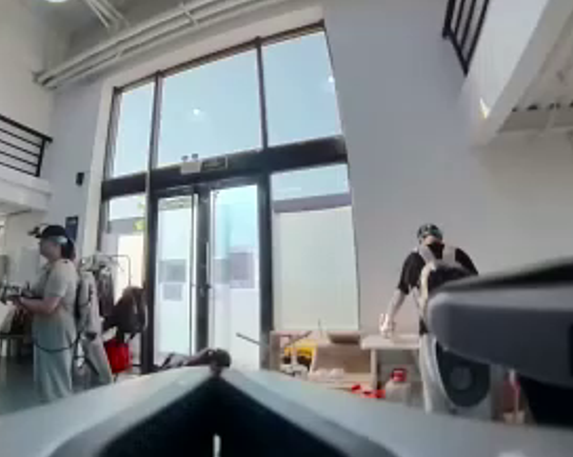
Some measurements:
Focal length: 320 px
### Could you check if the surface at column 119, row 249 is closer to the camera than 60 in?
No

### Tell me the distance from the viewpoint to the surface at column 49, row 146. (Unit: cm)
434.7 cm

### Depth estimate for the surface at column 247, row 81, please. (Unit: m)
3.993 m

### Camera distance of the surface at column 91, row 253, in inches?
155.2 in

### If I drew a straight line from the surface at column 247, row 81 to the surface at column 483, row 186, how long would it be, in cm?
304.4 cm

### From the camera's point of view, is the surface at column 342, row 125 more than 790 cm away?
No

